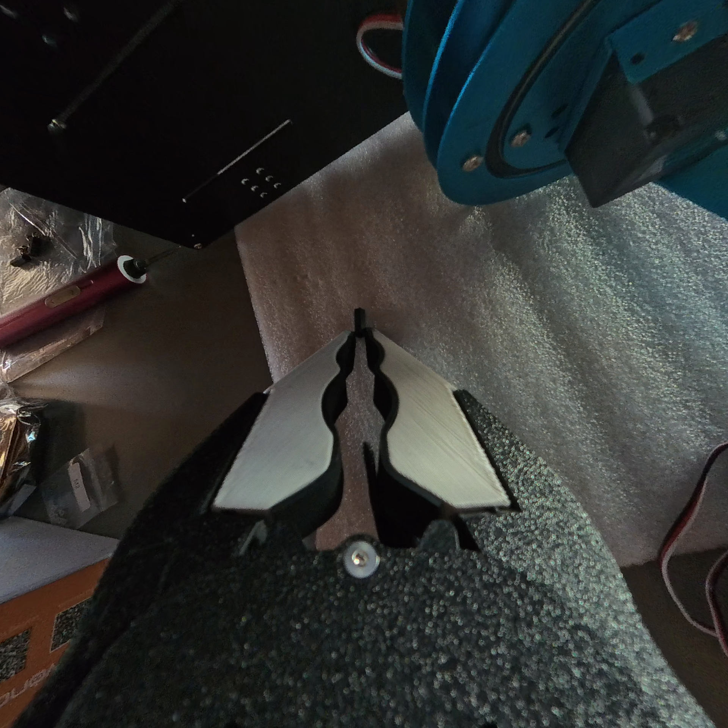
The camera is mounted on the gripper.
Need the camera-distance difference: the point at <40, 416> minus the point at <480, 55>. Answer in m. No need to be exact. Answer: About 0.15 m further away.
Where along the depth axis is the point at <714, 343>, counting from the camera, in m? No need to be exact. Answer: The point at <714, 343> sits about 0.11 m away.
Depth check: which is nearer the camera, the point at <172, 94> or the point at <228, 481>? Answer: That would be the point at <228, 481>.
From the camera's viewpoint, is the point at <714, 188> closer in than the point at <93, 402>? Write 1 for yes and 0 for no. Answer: 1
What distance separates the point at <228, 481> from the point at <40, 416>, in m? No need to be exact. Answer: It comes to 0.25 m.
